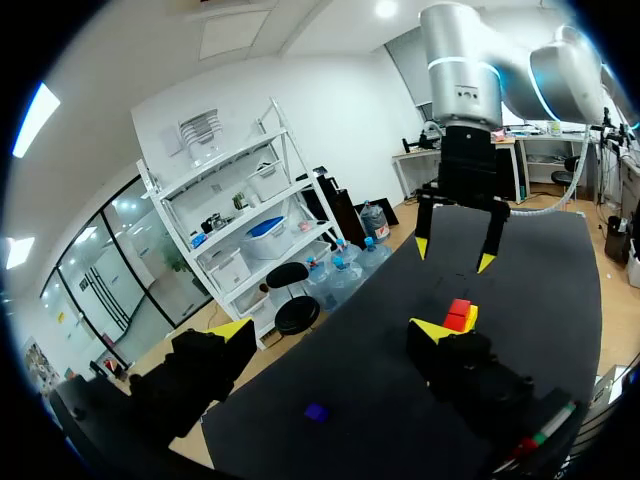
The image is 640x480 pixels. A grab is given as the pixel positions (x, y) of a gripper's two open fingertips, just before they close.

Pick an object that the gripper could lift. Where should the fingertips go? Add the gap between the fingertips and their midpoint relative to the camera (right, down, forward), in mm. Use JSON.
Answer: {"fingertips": [[304, 408], [334, 419]], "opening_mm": 72, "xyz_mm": [-21, 323, 306]}

